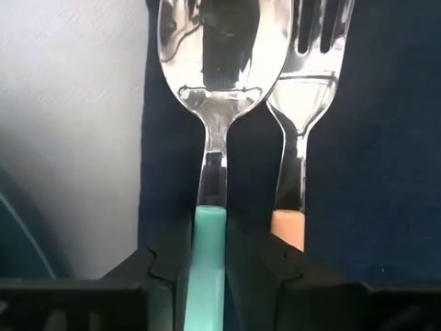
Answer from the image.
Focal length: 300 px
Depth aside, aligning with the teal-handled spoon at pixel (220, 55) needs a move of 0.2 cm right and 5.5 cm up.
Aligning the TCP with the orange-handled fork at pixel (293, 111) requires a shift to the right.
